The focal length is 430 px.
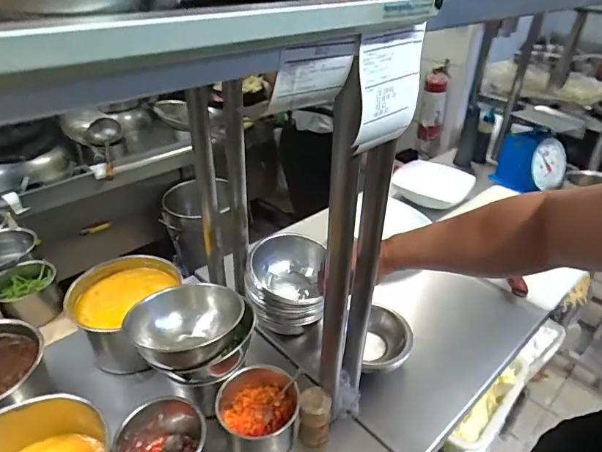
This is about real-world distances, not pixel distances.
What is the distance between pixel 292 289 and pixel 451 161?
3.149ft

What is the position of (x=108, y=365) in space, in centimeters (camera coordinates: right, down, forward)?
(-34.1, 24.8, 75.6)

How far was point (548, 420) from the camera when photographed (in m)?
1.61

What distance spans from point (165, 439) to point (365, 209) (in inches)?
18.36

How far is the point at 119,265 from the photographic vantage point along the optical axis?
832 millimetres

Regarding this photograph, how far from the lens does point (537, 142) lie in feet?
4.12

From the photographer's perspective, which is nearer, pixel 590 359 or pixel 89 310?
pixel 89 310

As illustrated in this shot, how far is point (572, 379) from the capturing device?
5.637 feet

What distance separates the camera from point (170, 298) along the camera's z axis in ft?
2.21

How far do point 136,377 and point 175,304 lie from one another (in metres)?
0.18

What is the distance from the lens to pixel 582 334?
5.707ft

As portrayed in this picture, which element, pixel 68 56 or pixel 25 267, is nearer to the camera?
pixel 68 56

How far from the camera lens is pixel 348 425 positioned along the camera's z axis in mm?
677

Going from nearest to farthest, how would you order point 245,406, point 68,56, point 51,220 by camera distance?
1. point 68,56
2. point 245,406
3. point 51,220

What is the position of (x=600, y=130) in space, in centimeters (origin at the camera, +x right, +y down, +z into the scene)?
(89.4, -28.5, 127.2)

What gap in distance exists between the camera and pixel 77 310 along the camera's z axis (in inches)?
29.24

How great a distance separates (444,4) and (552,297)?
752 millimetres

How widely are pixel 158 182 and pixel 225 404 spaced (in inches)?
48.34

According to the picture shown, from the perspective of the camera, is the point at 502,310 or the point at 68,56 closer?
the point at 68,56

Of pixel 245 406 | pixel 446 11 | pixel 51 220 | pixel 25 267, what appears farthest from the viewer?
pixel 51 220

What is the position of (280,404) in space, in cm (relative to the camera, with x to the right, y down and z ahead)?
(-3.2, 27.8, 66.3)

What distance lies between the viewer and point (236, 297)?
2.260 feet

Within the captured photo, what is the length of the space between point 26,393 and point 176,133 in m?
1.49
